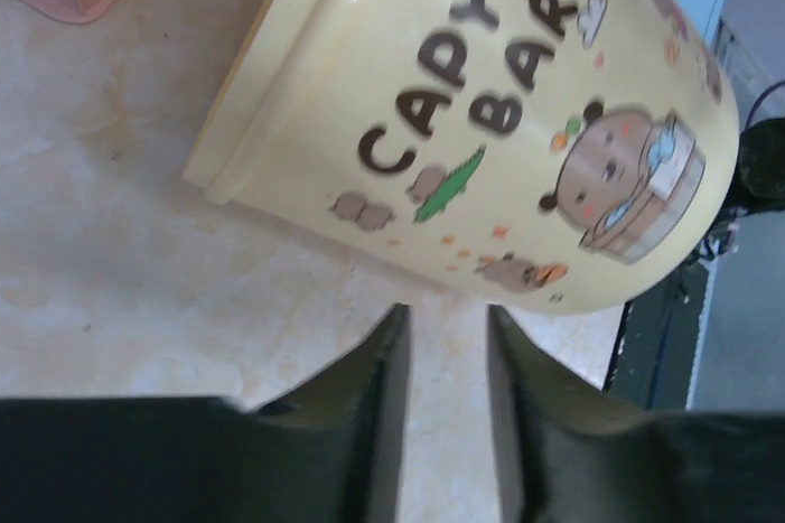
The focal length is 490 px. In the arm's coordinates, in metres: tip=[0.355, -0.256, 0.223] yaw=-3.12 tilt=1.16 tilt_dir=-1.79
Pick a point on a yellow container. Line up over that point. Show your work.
Yellow container: pixel (484, 128)
Where the gripper would land: (298, 342)
Offset right in the picture ≈ 0.024 m
Offset up in the picture ≈ 0.076 m
Picture right, in the arm's axes = (cos(yaw), sin(yaw)) = (cos(-3.12), sin(-3.12)) = (-1.000, -0.022)
Picture up, in the arm's axes = (-sin(yaw), cos(yaw)) = (0.022, -1.000)
Move = offset right * picture right + offset up * picture up = 0.024 * (-1.000, -0.022) + 0.076 * (0.022, -1.000) = (-0.022, -0.077) m
Goal = tip + move = (0.355, -0.256) + (-0.022, -0.077) = (0.333, -0.333) m
Distance to move = sqrt((-0.022)^2 + (-0.077)^2) = 0.080 m
Lined up before moving (within 0.02 m)? 0.080 >= 0.02, so no
